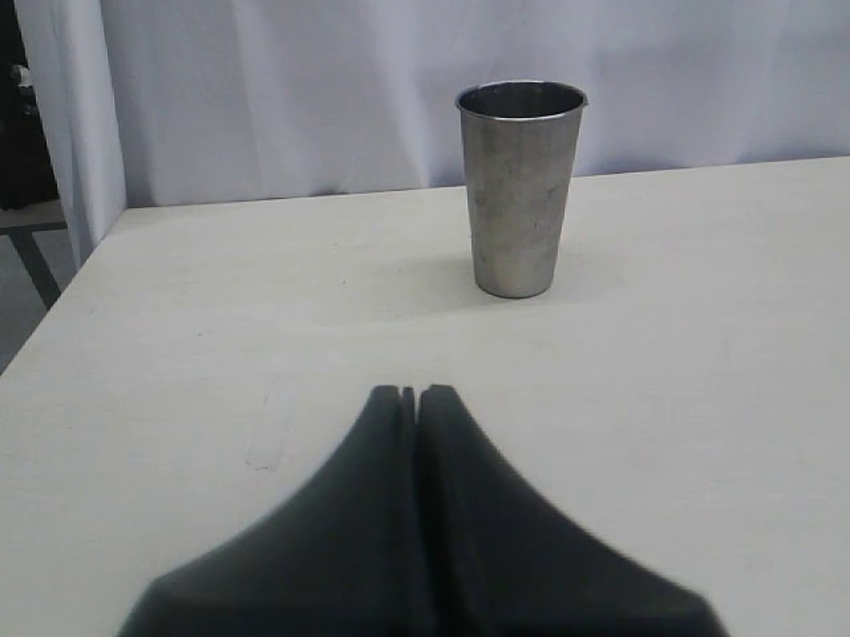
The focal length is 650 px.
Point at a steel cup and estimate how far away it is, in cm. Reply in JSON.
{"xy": [519, 187], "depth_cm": 43.9}
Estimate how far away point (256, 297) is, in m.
0.513
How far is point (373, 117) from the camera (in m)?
0.636
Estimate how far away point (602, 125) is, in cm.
66.7
